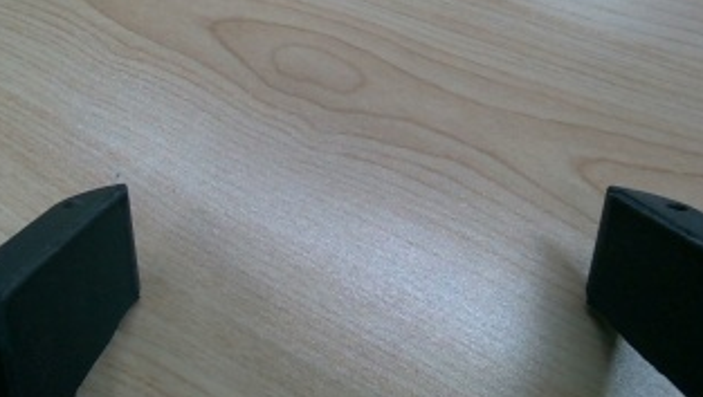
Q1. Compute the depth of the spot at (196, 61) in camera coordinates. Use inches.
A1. 4.9 in from the camera.

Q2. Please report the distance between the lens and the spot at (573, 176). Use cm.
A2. Roughly 11.4 cm from the viewpoint.

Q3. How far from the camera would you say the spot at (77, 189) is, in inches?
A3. Looks like 4.2 in.

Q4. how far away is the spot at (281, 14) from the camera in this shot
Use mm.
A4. I'd say 133 mm.

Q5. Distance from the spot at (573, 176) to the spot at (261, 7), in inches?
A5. It's about 3.6 in.

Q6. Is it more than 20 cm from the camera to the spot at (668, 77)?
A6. No.

